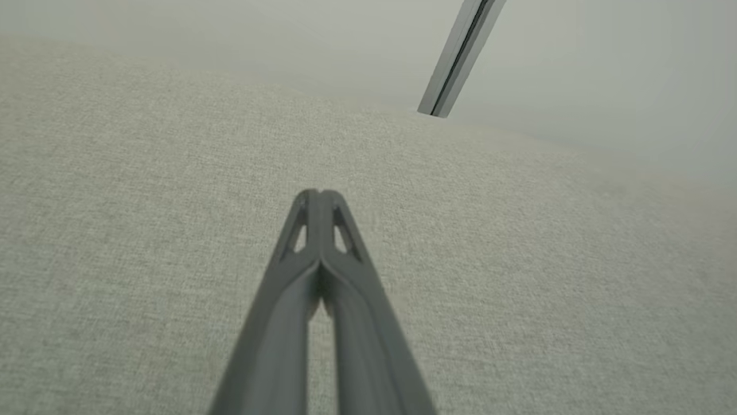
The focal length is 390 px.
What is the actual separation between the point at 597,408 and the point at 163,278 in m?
0.218

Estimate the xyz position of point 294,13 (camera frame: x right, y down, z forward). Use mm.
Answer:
(-122, -325, 619)

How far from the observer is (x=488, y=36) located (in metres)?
0.676

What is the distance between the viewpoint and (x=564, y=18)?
2.186 feet

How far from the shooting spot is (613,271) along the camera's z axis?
0.287 meters

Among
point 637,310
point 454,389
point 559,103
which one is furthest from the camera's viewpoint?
point 559,103

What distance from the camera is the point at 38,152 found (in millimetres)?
213

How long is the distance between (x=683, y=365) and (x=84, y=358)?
0.310 metres

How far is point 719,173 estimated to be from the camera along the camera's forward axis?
90.6cm

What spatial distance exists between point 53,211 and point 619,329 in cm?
32.4

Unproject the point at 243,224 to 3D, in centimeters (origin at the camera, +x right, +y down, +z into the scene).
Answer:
(-7.1, 1.0, 21.8)

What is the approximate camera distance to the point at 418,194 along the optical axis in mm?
288

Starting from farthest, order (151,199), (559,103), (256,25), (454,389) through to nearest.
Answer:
(559,103) → (256,25) → (151,199) → (454,389)

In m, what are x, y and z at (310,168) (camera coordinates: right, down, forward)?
(-0.042, -0.028, 0.276)

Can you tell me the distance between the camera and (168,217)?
0.206 m

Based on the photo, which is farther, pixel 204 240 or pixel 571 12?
pixel 571 12

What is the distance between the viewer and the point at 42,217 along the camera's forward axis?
18.2cm

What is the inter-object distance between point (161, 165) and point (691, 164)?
3.466 ft

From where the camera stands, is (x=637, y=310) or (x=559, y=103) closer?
(x=637, y=310)

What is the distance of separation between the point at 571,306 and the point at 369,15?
1.814 feet

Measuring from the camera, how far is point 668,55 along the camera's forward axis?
0.720m

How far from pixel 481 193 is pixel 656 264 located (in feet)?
0.453
